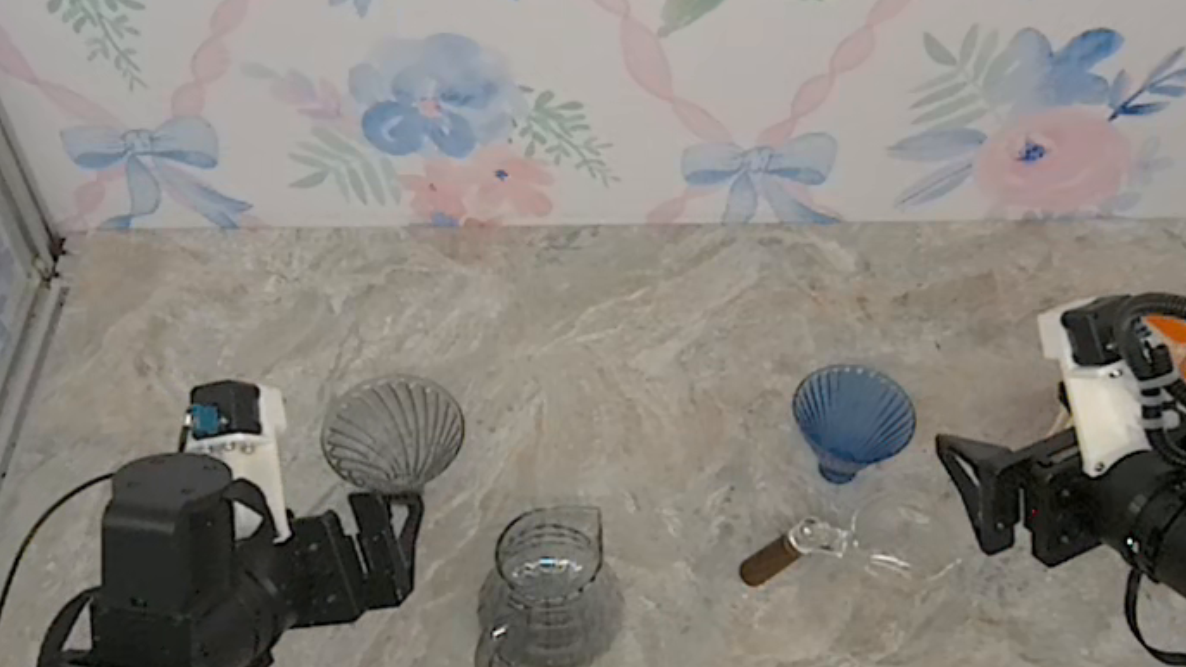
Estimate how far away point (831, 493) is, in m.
1.057
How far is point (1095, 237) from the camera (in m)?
1.246
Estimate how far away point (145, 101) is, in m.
1.143
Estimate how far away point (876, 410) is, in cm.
104.3
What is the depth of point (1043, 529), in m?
0.711
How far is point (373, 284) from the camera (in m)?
1.198
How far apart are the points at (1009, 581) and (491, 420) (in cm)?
43.8
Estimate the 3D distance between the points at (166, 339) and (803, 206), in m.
0.607
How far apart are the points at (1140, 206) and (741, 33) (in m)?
0.450
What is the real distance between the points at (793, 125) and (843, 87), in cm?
5.9
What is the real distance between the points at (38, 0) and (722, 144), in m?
0.597
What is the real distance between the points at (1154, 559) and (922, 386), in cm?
47.1
